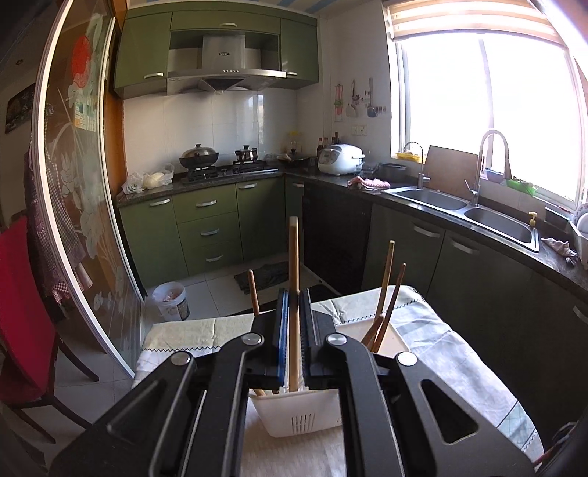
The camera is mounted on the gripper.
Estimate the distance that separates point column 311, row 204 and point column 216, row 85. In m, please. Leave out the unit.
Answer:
1.28
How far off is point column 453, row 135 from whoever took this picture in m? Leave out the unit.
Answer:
1.07
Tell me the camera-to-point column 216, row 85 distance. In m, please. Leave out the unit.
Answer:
1.47
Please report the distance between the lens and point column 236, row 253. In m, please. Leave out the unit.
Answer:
1.79
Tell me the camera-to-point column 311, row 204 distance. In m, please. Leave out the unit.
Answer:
1.49
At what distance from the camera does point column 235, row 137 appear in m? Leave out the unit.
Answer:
1.93
